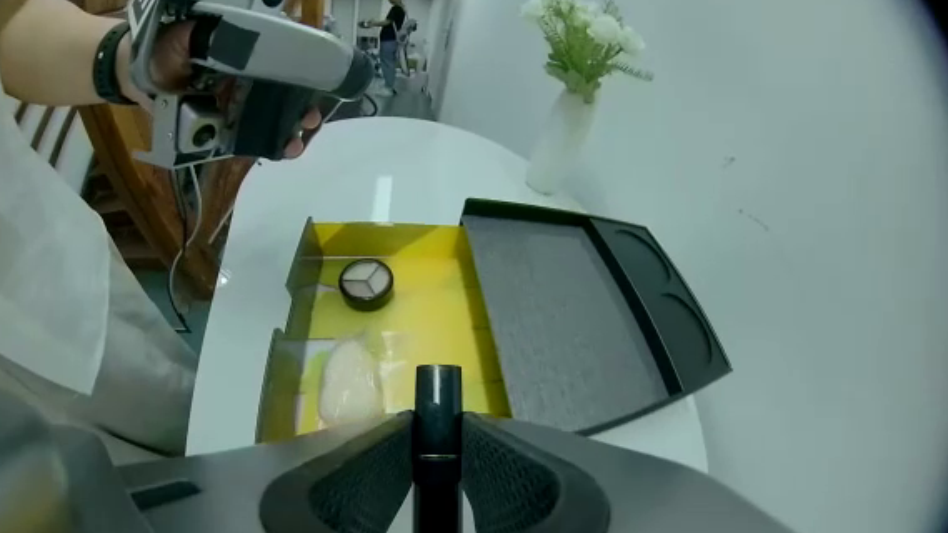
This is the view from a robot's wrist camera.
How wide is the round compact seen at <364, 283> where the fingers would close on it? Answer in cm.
4.8 centimeters
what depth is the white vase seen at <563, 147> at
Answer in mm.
340 millimeters
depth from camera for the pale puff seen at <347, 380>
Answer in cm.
14.3 centimeters
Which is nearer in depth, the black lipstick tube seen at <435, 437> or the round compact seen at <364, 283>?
the black lipstick tube
